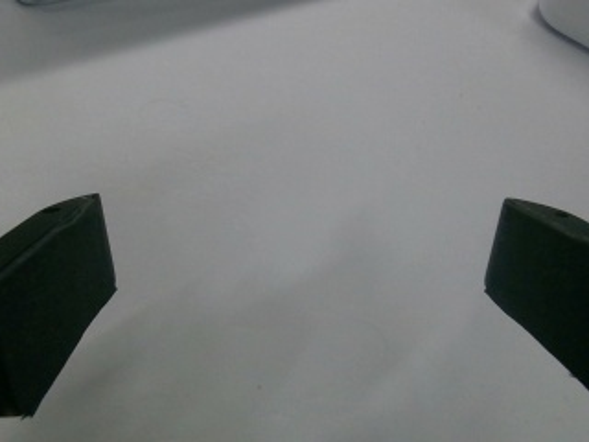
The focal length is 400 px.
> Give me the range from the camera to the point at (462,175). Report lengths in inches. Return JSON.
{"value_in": 7.3}
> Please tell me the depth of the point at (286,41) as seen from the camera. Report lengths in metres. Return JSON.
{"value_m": 0.210}
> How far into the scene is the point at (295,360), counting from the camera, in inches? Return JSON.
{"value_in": 4.9}
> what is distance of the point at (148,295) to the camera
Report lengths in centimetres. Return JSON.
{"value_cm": 12.3}
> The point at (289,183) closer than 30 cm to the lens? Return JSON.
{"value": true}
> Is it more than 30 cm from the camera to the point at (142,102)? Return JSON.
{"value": false}
